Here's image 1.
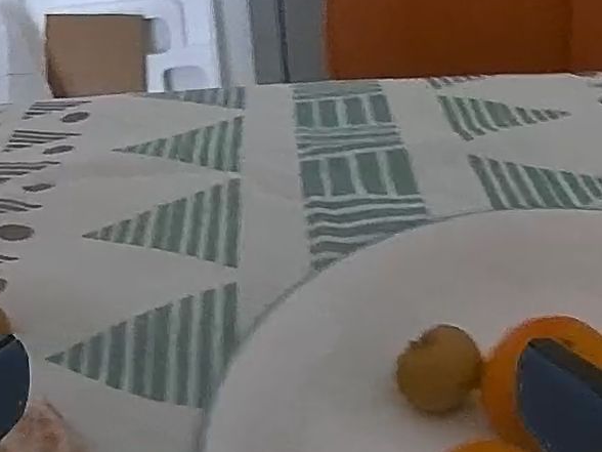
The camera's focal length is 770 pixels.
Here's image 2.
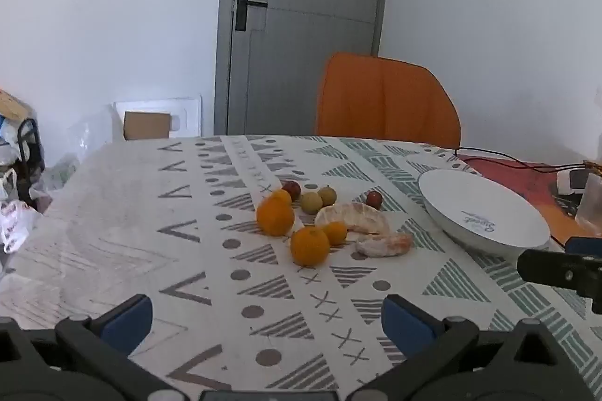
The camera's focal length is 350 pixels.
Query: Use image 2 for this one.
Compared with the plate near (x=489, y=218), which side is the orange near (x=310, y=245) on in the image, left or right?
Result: left
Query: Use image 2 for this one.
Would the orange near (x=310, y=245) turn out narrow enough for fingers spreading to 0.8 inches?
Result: no
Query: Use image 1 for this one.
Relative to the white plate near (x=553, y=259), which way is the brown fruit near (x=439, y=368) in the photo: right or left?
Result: left
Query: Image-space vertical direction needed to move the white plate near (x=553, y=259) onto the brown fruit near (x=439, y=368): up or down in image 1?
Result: down
